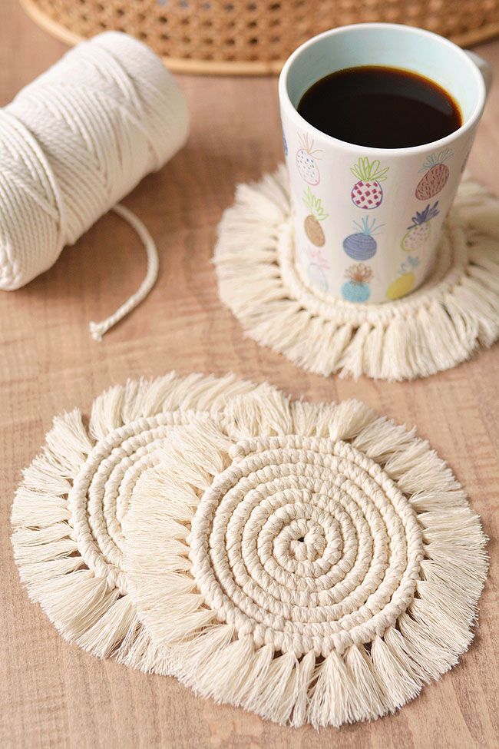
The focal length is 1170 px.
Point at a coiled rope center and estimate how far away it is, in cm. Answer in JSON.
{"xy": [305, 544], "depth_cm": 50.0}
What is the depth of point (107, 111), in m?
0.58
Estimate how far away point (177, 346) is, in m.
0.58
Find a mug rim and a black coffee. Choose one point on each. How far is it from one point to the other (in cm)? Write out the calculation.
Mug rim: pixel (374, 148), depth ≈ 49.9 cm
Black coffee: pixel (381, 107), depth ≈ 54.2 cm
Difference across the image ≈ 2.9 cm
Depth difference = 54.2 - 49.9 = 4.3 cm
Distance = √(difference across the image² + depth difference²) = √(2.9² + 4.3²) = 5.2 cm
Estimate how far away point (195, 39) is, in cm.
67.5
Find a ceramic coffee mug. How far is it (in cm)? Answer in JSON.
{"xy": [375, 185], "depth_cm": 51.0}
